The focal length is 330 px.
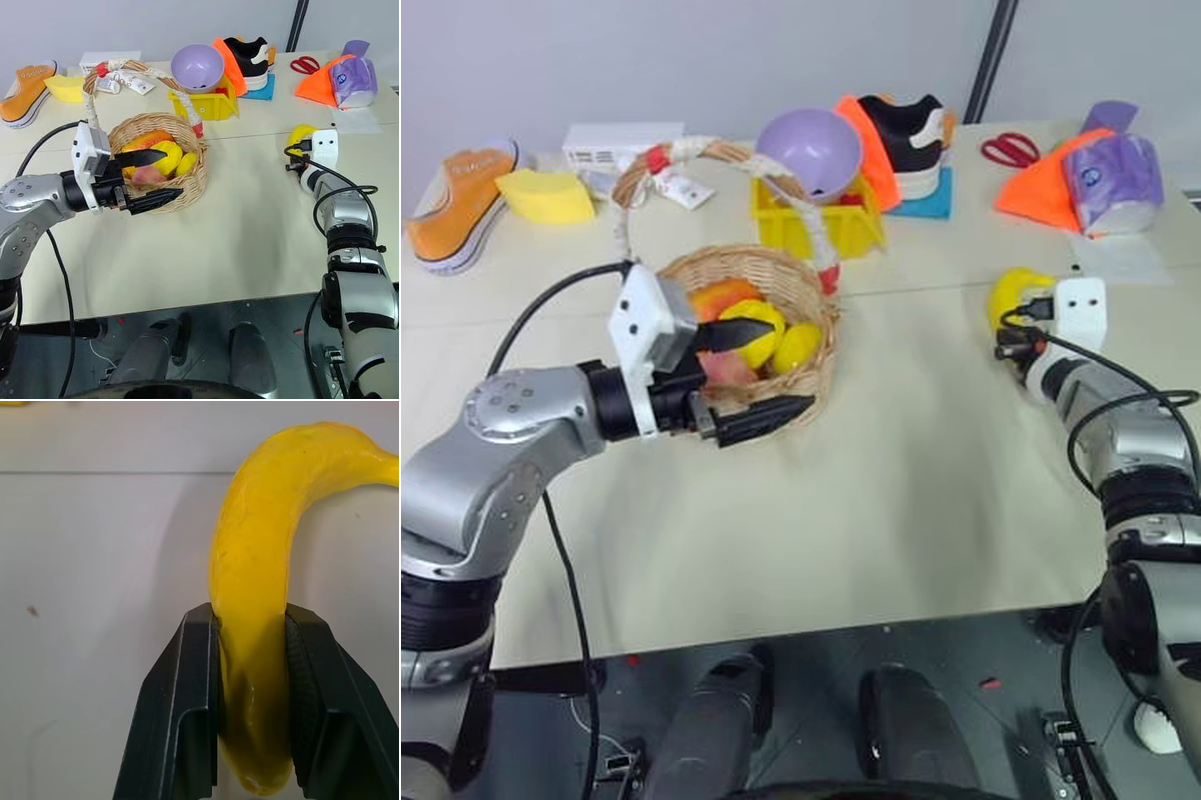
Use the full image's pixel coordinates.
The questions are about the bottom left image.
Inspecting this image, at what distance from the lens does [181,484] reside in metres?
0.160

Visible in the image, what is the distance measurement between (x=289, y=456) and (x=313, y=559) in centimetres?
4.4

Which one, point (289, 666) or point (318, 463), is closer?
point (289, 666)

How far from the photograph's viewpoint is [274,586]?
0.084 m

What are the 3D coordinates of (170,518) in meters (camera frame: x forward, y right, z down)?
(0.148, -0.013, -0.037)

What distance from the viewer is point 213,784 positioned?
0.065 metres

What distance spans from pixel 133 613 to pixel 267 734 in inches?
2.69

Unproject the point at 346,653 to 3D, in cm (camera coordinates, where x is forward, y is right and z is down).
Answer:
(6.7, 3.0, 1.1)

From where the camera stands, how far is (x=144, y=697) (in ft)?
0.205

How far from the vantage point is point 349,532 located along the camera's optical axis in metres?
0.141

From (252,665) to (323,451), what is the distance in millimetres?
83

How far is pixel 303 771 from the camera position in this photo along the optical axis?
0.214 ft

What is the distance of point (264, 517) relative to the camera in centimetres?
9.0

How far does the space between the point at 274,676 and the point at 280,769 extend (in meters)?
0.021

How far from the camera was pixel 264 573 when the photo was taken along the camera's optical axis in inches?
3.31

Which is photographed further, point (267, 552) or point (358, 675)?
point (267, 552)

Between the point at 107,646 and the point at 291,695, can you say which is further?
the point at 107,646
